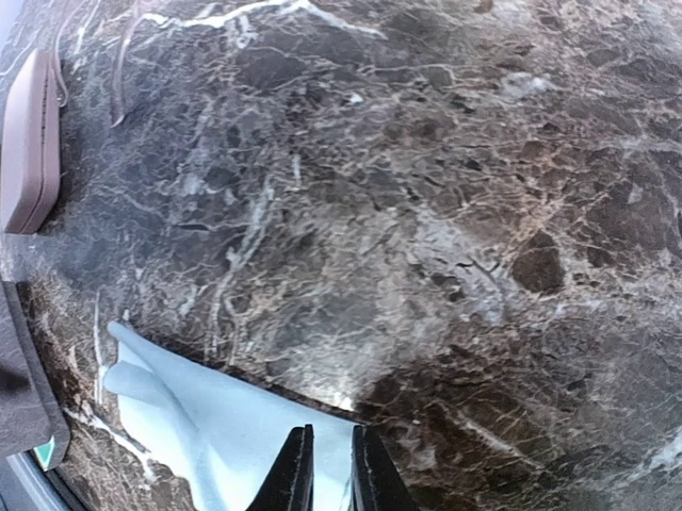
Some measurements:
How far back from the lens is the surface at <163, 62>, in centimetres? 16.3
What's the camera depth reading for the dusty pink case @ <27, 144>, in centimetres? 18.6
How much distance separates the camera from the surface at <334, 197>, in centimetres? 11.8
Tell me which of the surface at <114, 348> and the surface at <407, 167> sits nearer to the lens. surface at <407, 167>
The surface at <163, 62> and the dusty pink case @ <27, 144>: distance, in centimetres? 12.8
From the camera, how far is the surface at <443, 323>, in centimetres? 10.2
